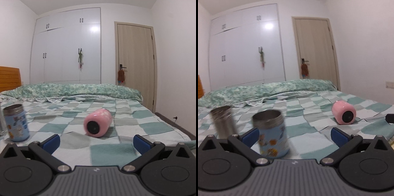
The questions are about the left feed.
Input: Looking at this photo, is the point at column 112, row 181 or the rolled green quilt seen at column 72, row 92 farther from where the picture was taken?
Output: The rolled green quilt seen at column 72, row 92
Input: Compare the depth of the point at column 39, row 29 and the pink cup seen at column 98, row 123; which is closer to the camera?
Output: The pink cup seen at column 98, row 123
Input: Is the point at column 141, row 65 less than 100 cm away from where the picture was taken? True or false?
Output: False
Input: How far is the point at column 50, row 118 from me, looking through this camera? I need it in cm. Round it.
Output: 54 cm
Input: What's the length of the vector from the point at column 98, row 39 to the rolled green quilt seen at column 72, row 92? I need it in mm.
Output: 1629 mm
